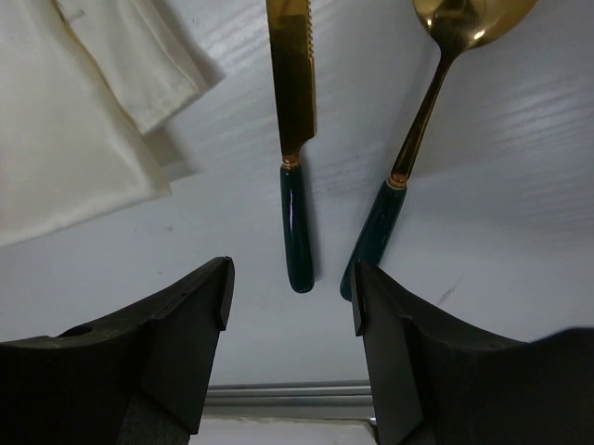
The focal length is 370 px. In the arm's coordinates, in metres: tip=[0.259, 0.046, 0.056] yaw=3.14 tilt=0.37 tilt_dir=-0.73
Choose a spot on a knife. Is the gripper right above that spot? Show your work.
Knife: pixel (290, 18)
Spot straight below the gripper: (319, 206)
Gap right in the image ≈ -0.012 m
Gap up in the image ≈ 0.085 m
Image right, in the arm's axes = (cos(yaw), sin(yaw)) = (cos(3.14), sin(3.14)) = (-1.000, 0.002)
Image up, in the arm's axes = (-sin(yaw), cos(yaw)) = (-0.002, -1.000)
Move = gap right * image right + gap up * image up = -0.012 * (-1.000, 0.002) + 0.085 * (-0.002, -1.000) = (0.012, -0.085) m
Target = tip + move = (0.259, 0.046) + (0.012, -0.085) = (0.271, -0.039) m
Length of the move = sqrt(0.012^2 + (-0.085)^2) = 0.086 m
Lined up (within 0.02 m)? 0.086 >= 0.02, so no
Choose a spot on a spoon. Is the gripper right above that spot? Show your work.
Spoon: pixel (462, 25)
Spot straight below the gripper: (319, 206)
Gap right in the image ≈ 0.049 m
Gap up in the image ≈ 0.085 m
Image right, in the arm's axes = (cos(yaw), sin(yaw)) = (cos(3.14), sin(3.14)) = (-1.000, 0.002)
Image up, in the arm's axes = (-sin(yaw), cos(yaw)) = (-0.002, -1.000)
Move = gap right * image right + gap up * image up = 0.049 * (-1.000, 0.002) + 0.085 * (-0.002, -1.000) = (-0.049, -0.085) m
Target = tip + move = (0.259, 0.046) + (-0.049, -0.085) = (0.210, -0.039) m
Length of the move = sqrt((-0.049)^2 + (-0.085)^2) = 0.098 m
Lined up (within 0.02 m)? 0.098 >= 0.02, so no
